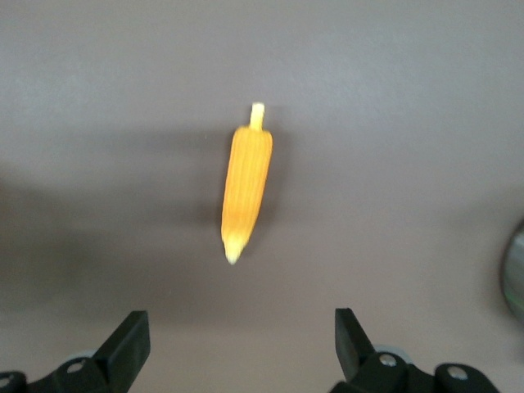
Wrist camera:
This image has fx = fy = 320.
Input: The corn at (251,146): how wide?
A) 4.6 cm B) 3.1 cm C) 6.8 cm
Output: A)
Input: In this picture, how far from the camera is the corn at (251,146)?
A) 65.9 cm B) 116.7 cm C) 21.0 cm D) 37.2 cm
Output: D)
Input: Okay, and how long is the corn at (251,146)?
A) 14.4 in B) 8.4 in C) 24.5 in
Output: B)
